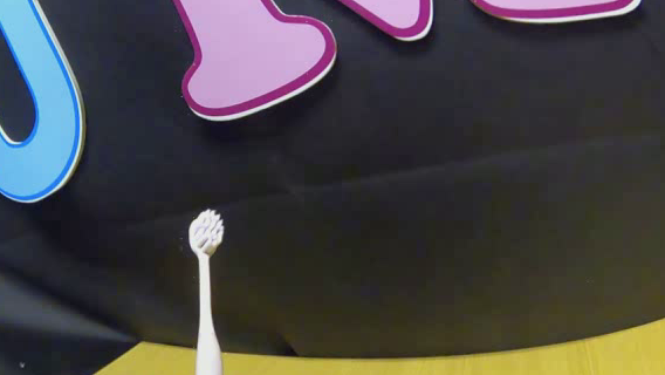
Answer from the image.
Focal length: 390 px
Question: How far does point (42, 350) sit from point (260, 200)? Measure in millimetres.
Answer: About 580 millimetres.

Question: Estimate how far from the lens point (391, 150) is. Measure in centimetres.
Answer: I'd say 25.3 centimetres.

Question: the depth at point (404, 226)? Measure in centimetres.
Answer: The camera is 27.5 centimetres from point (404, 226).

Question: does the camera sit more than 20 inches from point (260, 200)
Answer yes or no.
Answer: no

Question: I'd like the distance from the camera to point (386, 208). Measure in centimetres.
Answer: Roughly 27.2 centimetres.

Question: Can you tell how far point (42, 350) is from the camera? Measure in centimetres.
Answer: It's 47.0 centimetres away.

